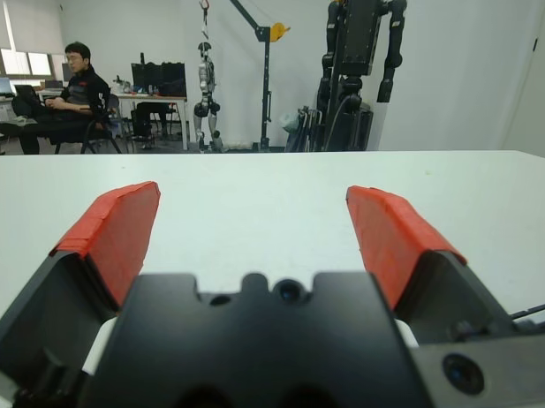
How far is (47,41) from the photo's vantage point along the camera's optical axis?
3.546 m

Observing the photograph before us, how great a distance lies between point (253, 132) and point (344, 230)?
271.9 cm

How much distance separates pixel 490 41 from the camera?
2261 millimetres

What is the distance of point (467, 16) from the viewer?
2.207m

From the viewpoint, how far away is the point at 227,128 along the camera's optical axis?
2887 mm

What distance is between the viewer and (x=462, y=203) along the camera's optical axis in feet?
1.410

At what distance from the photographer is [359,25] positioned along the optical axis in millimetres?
1184

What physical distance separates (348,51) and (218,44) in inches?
71.94

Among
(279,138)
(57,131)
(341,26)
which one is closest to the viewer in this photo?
(341,26)

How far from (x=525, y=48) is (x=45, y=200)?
3313 mm

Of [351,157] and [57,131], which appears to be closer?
[351,157]

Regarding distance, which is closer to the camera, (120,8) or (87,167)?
(87,167)

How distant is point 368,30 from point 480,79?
5.949 feet

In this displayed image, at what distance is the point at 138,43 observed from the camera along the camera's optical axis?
11.391 ft

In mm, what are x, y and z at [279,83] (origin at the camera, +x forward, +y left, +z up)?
(2885, -71, 1276)

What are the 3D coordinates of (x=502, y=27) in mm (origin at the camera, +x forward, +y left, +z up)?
(2216, -1838, 1411)

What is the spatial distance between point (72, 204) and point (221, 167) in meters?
0.260

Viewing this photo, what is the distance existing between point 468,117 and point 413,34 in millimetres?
871

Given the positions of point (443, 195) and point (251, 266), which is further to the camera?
point (443, 195)

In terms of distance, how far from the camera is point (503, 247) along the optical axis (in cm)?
31.4

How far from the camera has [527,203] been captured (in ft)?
1.490

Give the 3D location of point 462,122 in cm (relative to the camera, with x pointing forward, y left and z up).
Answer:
(249.2, -168.1, 72.2)

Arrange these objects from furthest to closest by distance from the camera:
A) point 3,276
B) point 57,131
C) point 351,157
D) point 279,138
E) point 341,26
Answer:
point 279,138, point 57,131, point 341,26, point 351,157, point 3,276
